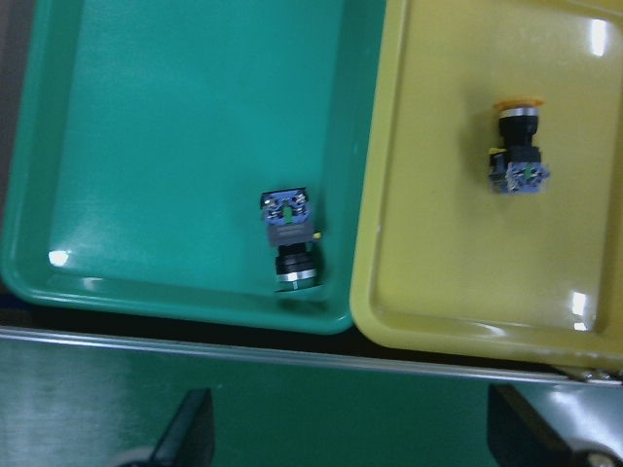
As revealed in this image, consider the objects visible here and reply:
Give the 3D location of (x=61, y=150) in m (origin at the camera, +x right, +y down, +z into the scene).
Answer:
(-0.179, -0.059, 0.322)

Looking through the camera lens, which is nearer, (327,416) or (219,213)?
(327,416)

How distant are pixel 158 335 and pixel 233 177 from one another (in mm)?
128

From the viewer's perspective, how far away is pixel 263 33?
34.6cm

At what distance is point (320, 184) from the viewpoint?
354 millimetres

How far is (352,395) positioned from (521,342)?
14.9 centimetres

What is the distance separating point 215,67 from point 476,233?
244 millimetres

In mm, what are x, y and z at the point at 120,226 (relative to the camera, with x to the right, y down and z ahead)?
(-141, -5, 329)

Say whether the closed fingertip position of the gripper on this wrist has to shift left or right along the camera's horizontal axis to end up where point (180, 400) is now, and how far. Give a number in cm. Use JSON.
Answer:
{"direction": "left", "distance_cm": 9.2}

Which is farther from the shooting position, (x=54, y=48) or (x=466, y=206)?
(x=466, y=206)

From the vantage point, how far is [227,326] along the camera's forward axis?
0.333m

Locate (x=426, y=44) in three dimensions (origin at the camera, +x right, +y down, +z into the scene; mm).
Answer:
(91, -153, 365)

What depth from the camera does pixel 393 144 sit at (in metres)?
0.360

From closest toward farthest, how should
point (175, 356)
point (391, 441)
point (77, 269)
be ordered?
point (175, 356)
point (391, 441)
point (77, 269)

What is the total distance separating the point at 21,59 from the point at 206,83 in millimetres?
130

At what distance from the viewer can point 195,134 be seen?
0.338 meters

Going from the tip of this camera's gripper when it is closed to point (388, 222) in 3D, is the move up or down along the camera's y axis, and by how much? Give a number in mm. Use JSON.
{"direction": "up", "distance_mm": 67}

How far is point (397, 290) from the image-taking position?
0.360 metres

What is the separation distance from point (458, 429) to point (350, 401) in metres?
0.077

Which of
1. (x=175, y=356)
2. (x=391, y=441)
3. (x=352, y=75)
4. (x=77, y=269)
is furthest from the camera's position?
(x=352, y=75)

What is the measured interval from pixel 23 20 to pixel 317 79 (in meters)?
0.216

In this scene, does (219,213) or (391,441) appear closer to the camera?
(391,441)

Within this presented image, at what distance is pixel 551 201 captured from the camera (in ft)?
1.255

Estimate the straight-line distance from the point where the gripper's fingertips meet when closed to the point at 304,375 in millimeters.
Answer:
130

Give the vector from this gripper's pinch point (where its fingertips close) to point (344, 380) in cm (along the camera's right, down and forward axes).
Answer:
(0.8, 3.6, 12.9)

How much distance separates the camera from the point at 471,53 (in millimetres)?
371

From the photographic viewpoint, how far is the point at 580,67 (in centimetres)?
38.6
